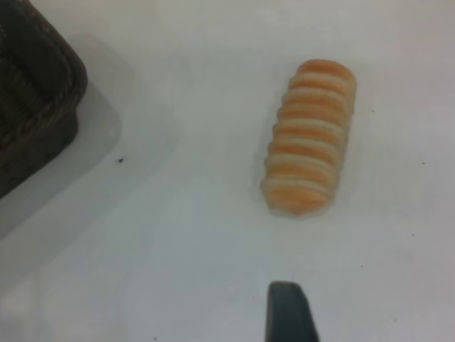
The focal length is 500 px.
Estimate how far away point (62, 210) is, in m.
0.481
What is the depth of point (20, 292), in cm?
45.6
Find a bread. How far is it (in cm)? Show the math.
Location: (310, 137)
Edge pixels: (291, 214), (328, 60)
Size in the image = sqrt((328 - 291)^2 + (214 - 60)^2) = 158 px
Physical size: about 14.4 cm
Depth = focal length * physical size / size in the image = 500 * 14.4 / 158 = 45.6 cm
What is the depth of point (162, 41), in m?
0.539
